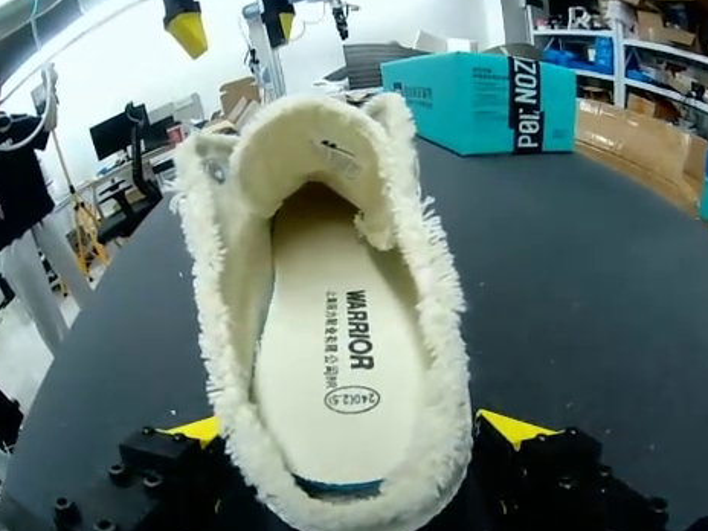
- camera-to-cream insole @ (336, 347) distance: 10 centimeters
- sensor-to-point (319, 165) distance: 12 centimeters
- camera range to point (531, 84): 34 centimeters
